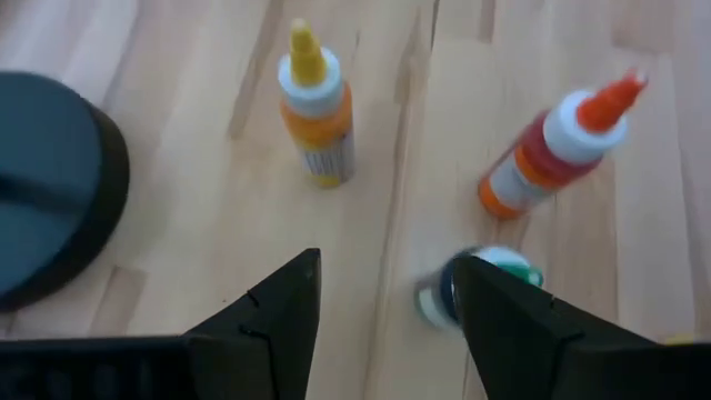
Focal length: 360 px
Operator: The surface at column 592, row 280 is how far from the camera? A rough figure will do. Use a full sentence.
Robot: The surface at column 592, row 280 is at a depth of 220 millimetres.
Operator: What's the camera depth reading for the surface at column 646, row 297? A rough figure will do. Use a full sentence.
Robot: In this image, the depth of the surface at column 646, row 297 is roughly 217 millimetres.
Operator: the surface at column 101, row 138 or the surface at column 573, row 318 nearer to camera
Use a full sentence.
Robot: In this photo, of the surface at column 101, row 138 and the surface at column 573, row 318, the one closer to the camera is the surface at column 573, row 318.
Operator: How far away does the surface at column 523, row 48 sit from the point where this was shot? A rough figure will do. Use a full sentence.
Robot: From the viewpoint of this photo, the surface at column 523, row 48 is 268 millimetres away.
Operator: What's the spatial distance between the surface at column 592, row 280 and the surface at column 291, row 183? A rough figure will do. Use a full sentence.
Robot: The straight-line distance between the surface at column 592, row 280 and the surface at column 291, row 183 is 199 millimetres.
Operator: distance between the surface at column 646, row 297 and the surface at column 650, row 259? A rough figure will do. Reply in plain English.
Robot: Straight-line distance, the surface at column 646, row 297 to the surface at column 650, row 259: 24 millimetres.
